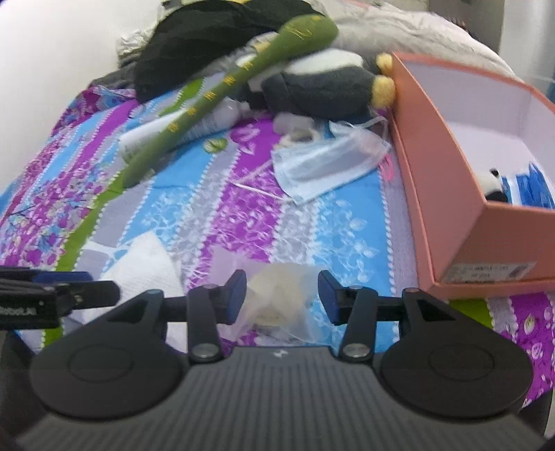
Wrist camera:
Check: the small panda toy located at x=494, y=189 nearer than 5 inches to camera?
No.

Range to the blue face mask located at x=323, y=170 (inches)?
About 11.8 inches from the camera.

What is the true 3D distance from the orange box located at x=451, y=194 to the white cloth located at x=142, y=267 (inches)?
It's about 11.2 inches.

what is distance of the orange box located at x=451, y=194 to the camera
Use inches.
About 6.1 inches from the camera.

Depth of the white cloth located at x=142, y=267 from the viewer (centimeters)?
Around 23.6 centimeters.

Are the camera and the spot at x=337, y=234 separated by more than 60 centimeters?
No.

